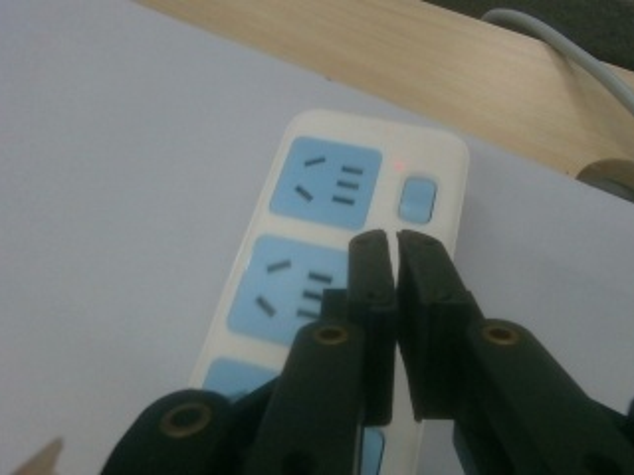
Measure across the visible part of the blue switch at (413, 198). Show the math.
Real span: about 1.1 cm
Opposite edges: (401, 196), (432, 203)
Apparent span = sqrt((432 - 401)^2 + (203 - 196)^2) = 32 px
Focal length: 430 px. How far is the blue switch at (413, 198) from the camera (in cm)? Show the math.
Distance from the camera = focal length * real span / apparent span = 430 * 1.1 / 32 = 14.8 cm
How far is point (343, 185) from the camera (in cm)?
15.5
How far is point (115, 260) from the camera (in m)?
0.18
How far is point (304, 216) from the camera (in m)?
0.15
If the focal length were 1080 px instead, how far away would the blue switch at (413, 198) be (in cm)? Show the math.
Distance from the camera = focal length * real span / apparent span = 1080 * 1.1 / 32 = 37.1 cm
